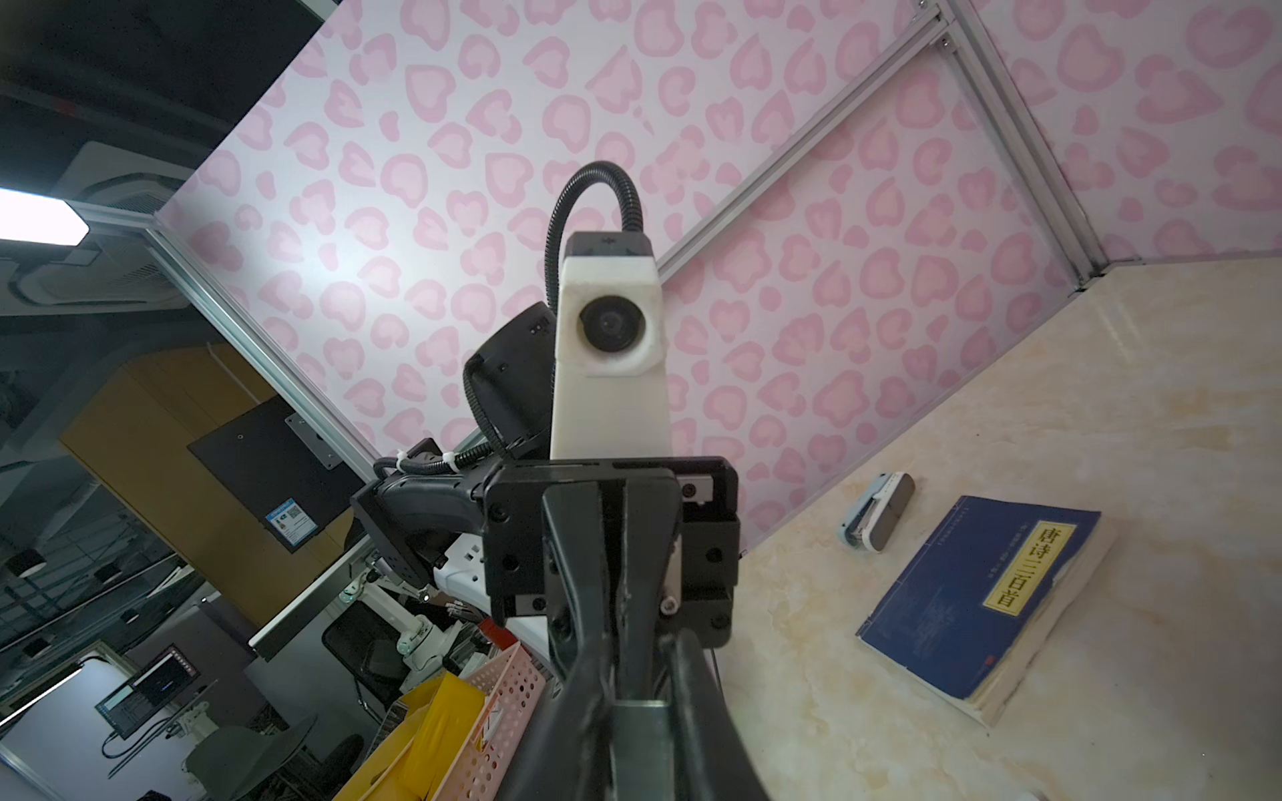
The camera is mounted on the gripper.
How long do you think the dark blue book at (963, 602) is? In millimeters, please. Number only.
Answer: 183
How much is the distance from the dark blue book at (963, 602) to the blue stapler at (865, 529)? In millimeters, please. Number only.
Answer: 128
Pick the nearer of the dark blue book at (963, 602) and the blue stapler at (865, 529).
Answer: dark blue book
